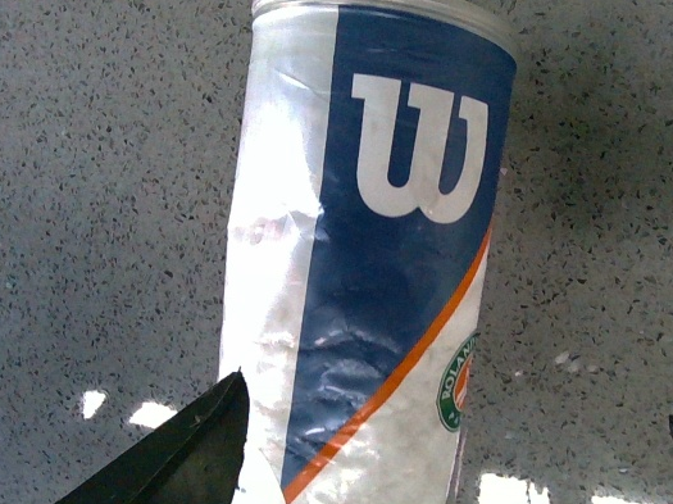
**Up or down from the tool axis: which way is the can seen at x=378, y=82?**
The gripper should go up.

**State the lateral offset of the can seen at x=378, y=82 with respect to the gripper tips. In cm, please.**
Probably 1.5 cm left.

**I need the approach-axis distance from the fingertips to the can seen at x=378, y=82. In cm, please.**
4.3 cm in the pointing direction.

